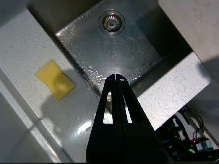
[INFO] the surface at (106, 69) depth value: 64.9 cm
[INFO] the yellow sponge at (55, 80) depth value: 37.7 cm
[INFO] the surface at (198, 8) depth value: 45.4 cm
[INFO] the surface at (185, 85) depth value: 41.9 cm
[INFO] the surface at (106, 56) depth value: 65.8 cm
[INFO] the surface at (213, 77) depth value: 43.1 cm
